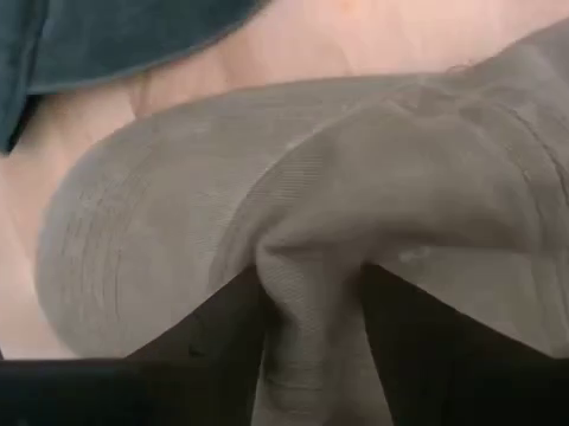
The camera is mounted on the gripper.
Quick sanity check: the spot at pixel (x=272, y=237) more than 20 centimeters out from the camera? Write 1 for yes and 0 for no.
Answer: 0
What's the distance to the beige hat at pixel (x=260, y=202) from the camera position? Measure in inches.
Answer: 4.7 inches, roughly.
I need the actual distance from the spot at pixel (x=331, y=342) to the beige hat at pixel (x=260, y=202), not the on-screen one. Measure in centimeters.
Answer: roughly 4.7 centimeters
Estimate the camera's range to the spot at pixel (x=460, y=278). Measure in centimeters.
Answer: About 11.3 centimeters.
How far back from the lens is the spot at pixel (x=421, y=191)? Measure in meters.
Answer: The camera is 0.108 meters from the spot at pixel (x=421, y=191).
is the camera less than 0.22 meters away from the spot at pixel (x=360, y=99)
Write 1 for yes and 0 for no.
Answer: 1
